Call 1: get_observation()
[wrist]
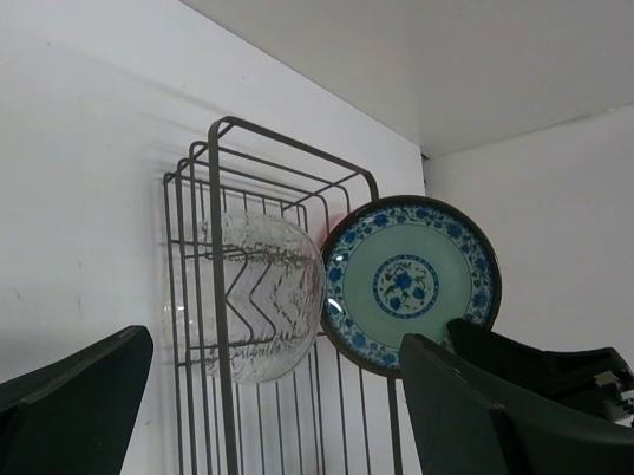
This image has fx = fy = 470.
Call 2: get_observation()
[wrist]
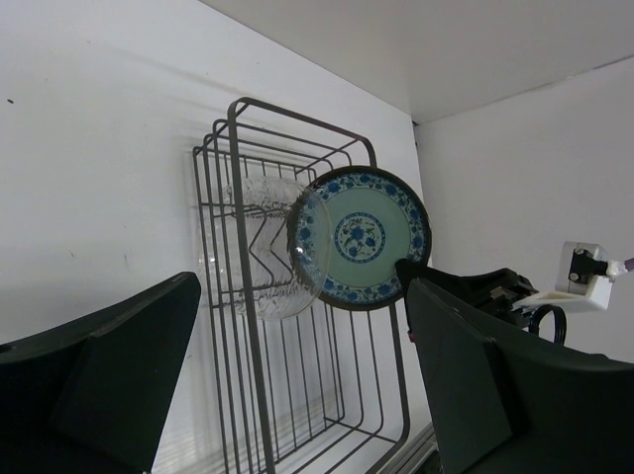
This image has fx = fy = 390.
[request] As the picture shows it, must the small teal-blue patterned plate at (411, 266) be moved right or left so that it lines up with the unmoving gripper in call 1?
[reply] left
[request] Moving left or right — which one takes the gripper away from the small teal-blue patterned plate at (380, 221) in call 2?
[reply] left
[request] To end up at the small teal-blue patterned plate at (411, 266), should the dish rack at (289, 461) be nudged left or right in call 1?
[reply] right
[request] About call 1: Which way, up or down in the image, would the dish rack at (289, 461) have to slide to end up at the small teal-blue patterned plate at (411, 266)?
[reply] up
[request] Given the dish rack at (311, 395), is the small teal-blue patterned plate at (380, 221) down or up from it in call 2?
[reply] up
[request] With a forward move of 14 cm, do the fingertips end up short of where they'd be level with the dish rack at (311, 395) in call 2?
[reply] no
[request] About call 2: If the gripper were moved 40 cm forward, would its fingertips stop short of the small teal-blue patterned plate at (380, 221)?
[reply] no
